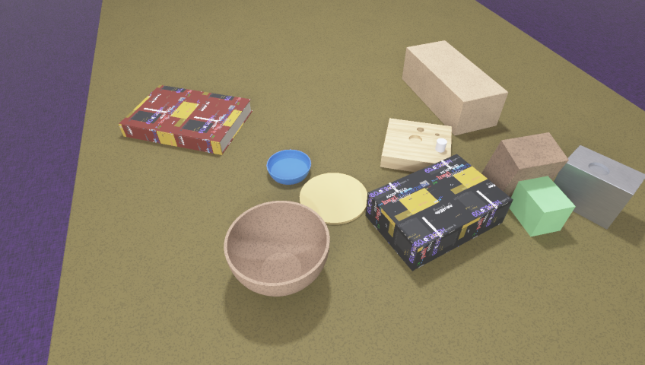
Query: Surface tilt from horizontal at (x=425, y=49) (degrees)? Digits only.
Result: 0
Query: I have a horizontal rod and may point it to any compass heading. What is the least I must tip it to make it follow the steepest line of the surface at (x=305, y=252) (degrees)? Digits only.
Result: 42
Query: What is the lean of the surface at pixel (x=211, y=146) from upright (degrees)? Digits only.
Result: 0
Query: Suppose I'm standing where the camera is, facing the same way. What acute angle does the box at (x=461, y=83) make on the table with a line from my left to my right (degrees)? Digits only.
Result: 71
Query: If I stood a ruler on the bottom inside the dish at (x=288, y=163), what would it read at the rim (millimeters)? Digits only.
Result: 13
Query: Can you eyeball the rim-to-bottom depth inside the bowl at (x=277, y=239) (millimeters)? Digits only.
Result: 56
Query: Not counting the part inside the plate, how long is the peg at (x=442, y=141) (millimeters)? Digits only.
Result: 15
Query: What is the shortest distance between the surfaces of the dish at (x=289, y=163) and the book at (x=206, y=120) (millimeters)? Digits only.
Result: 81
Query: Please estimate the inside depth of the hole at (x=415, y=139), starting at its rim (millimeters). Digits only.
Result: 5
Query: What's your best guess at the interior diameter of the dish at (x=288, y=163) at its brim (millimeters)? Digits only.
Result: 61
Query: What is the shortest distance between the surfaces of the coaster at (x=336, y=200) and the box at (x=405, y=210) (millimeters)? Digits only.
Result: 5
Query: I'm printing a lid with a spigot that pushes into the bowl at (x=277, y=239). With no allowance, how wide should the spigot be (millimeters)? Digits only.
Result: 107
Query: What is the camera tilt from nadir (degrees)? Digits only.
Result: 45
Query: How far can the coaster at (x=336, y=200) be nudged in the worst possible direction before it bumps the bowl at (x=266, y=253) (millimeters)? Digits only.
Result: 42
